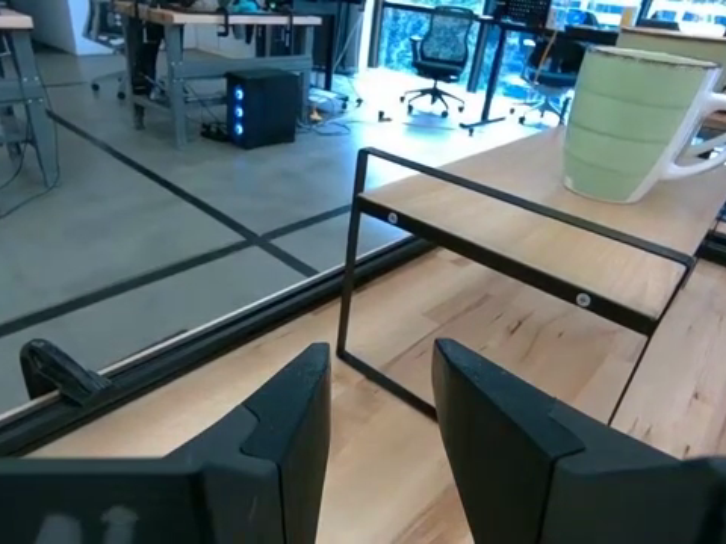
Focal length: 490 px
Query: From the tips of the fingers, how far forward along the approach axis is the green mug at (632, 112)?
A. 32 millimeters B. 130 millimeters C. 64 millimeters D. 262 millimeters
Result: D. 262 millimeters
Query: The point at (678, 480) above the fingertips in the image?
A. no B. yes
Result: A. no
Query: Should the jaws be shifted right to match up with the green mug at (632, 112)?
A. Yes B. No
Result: A. Yes
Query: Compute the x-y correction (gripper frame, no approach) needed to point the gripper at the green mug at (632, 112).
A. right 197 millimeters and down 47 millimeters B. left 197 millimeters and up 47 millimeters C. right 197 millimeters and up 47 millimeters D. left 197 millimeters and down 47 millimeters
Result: C. right 197 millimeters and up 47 millimeters
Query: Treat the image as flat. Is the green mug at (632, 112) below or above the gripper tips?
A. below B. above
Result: B. above
